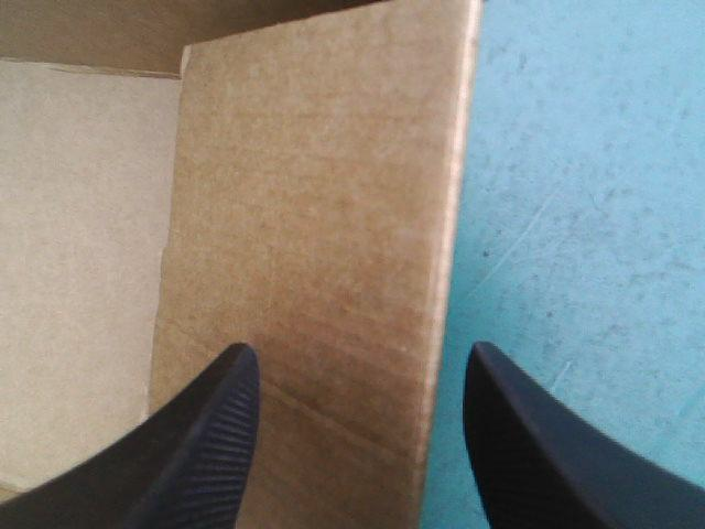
what correction lines the end effector up with the box at [310, 198]? horizontal and vertical
[a] left: 1.1 cm, down: 3.9 cm
[b] left: 1.1 cm, up: 3.9 cm
b
From the fingertips, how far forward (along the gripper axis) is the box at [310, 198] (centimetres)?
1.4 cm
